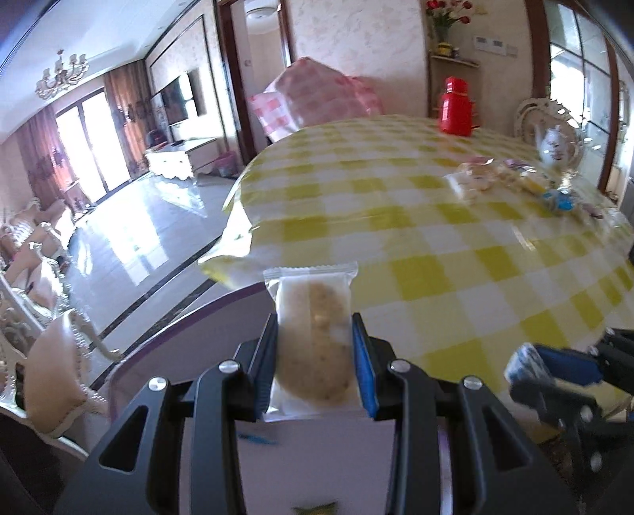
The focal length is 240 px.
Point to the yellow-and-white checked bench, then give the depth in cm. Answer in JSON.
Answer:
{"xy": [436, 238], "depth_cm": 28.4}

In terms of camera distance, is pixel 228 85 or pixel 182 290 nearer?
pixel 182 290

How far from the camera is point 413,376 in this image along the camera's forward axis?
2.84 inches

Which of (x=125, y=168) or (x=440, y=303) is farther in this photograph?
(x=125, y=168)

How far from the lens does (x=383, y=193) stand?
38.3 cm

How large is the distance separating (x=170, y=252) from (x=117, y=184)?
11.826 ft

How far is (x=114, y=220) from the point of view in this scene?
2.522 m

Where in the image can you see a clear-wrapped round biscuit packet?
[311,337]

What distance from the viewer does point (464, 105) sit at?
649 mm

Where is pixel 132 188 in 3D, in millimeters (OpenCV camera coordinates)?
(-3371, -1326, 3406)

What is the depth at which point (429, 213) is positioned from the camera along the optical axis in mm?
330

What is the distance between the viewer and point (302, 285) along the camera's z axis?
128 millimetres

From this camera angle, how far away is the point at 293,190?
41.8 centimetres

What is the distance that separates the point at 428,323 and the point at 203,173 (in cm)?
336.6

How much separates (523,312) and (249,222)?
1.240 feet

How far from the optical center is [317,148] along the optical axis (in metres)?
0.614

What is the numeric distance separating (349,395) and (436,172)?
0.491 meters

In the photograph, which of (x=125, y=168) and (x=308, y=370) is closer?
(x=308, y=370)

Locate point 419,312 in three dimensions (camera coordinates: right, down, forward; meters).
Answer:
(0.094, 0.047, 0.208)
